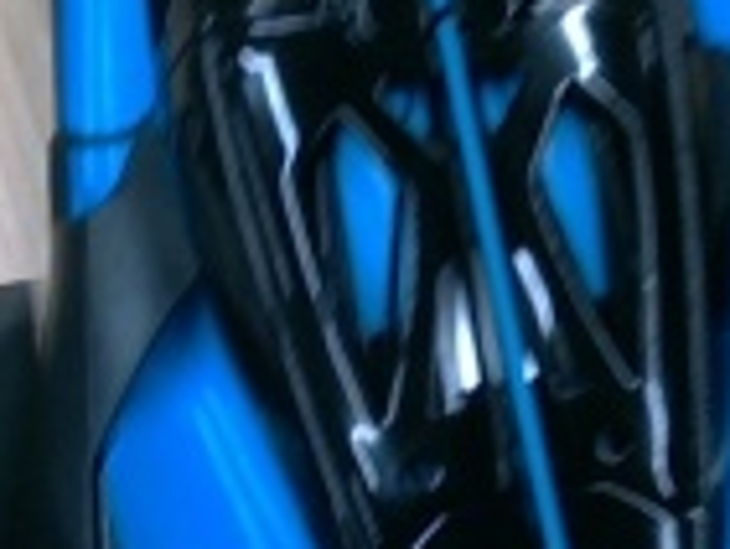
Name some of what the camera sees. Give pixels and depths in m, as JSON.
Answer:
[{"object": "car", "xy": [468, 225], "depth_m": 0.075}]

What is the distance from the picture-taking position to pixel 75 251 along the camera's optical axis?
0.081 metres

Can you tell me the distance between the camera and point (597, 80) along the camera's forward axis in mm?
78

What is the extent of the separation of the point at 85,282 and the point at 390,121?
2.4cm

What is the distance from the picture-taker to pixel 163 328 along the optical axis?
7.6cm

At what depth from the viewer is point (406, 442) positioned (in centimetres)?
7.1

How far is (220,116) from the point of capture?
0.079m

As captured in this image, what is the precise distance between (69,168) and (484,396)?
36 millimetres

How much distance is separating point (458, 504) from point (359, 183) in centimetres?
2.2

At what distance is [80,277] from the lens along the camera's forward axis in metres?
0.079

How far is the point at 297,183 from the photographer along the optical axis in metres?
0.077

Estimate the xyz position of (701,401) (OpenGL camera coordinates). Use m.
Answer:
(0.022, -0.008, -0.071)

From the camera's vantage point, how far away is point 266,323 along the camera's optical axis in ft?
0.245

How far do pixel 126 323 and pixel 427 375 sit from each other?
20 mm

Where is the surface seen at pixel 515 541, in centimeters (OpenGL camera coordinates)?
(0.9, -1.6, -6.9)
